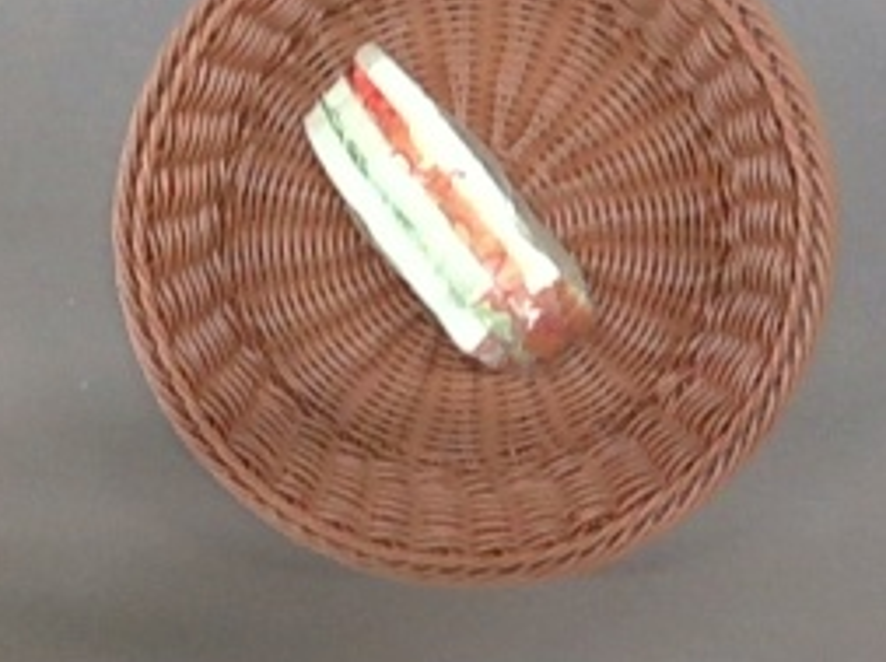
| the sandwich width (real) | 5.1 cm. |
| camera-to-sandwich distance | 50.6 cm. |
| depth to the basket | 59.3 cm. |
